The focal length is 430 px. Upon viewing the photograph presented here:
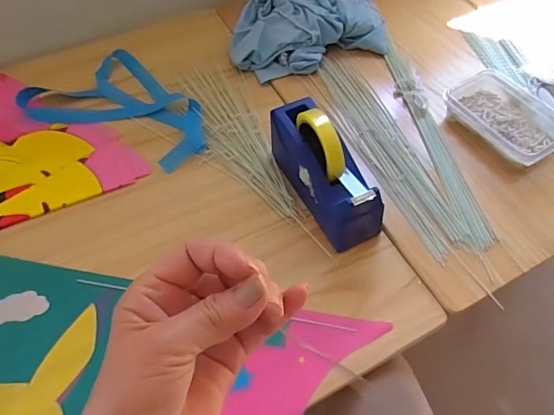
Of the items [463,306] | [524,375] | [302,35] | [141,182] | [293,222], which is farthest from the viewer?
[524,375]

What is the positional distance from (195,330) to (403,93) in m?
0.619

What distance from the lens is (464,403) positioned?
91.3cm

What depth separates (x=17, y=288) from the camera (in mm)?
571

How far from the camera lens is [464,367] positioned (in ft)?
3.055

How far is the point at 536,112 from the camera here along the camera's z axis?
657mm

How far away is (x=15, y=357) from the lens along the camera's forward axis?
519 millimetres

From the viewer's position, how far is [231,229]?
0.612m

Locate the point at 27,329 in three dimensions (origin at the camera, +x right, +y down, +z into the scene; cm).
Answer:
(-29.6, 14.5, 53.9)

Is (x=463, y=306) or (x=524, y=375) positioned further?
(x=524, y=375)

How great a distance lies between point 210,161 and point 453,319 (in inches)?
26.18

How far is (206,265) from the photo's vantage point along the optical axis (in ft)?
0.798

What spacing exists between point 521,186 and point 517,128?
99mm

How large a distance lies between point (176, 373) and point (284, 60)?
0.657 meters

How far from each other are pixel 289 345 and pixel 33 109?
585mm

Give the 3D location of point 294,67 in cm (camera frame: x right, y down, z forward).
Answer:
(3.2, -24.8, 76.2)

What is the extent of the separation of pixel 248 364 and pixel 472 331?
2.170ft

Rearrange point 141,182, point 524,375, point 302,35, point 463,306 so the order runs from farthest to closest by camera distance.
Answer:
point 524,375 → point 302,35 → point 141,182 → point 463,306

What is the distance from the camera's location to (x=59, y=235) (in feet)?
2.002

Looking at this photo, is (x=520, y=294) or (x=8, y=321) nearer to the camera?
(x=8, y=321)

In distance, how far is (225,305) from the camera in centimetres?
22.4

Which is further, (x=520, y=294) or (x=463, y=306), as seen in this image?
(x=520, y=294)

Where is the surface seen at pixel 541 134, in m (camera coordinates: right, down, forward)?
(0.408, -0.112, 0.633)
